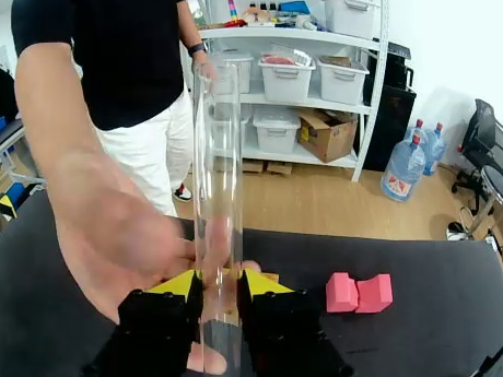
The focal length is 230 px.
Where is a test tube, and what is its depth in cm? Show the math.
Location: (217, 168)
Edge pixels: (195, 238), (241, 238)
Size in pixels = 241 − 195 = 46 px
Physical size ≈ 2.0 cm
Depth = focal length × physical size / size in pixels = 230 × 2.0 / 46 = 10.0 cm
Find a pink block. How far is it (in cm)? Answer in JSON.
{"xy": [341, 291], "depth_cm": 23.5}
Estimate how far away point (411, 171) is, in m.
1.135
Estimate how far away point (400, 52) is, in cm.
108.6
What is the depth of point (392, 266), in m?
0.279
